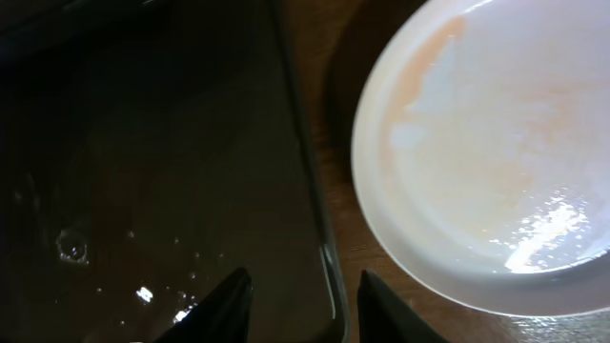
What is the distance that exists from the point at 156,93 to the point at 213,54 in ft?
0.185

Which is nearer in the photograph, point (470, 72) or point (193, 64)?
point (470, 72)

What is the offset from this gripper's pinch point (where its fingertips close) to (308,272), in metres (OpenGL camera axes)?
(0.005, -0.041, -0.132)

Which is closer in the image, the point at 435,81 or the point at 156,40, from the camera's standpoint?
the point at 435,81

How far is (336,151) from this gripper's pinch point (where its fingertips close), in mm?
126

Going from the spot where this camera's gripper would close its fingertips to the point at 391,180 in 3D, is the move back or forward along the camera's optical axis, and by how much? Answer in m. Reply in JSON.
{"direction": "forward", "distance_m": 0.100}

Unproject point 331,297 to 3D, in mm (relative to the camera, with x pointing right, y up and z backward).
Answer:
(21, -93, -225)

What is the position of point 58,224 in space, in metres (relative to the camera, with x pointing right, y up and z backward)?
(-0.224, -0.050, -0.281)

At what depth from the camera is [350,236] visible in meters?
0.215

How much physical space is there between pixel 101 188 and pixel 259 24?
191mm

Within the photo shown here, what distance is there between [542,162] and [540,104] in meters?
0.033

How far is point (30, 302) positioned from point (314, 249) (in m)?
0.302

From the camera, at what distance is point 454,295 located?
182mm

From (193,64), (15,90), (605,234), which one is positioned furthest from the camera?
(15,90)

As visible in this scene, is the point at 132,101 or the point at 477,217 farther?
the point at 132,101

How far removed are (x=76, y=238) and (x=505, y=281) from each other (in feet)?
1.121

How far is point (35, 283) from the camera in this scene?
301 mm

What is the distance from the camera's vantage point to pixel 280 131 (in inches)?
8.52

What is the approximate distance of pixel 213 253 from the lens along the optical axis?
245 mm

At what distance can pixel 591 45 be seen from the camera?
0.529ft

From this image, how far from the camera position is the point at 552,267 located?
18.4 centimetres

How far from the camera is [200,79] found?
225mm

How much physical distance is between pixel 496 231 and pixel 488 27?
0.120 m

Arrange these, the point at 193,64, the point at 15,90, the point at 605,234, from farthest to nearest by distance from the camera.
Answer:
the point at 15,90, the point at 193,64, the point at 605,234

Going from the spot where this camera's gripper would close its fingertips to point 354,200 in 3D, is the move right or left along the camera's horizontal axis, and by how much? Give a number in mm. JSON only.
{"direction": "right", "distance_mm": 35}

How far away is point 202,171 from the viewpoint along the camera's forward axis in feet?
0.776

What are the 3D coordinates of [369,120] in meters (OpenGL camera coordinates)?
(0.040, 0.029, -0.183)
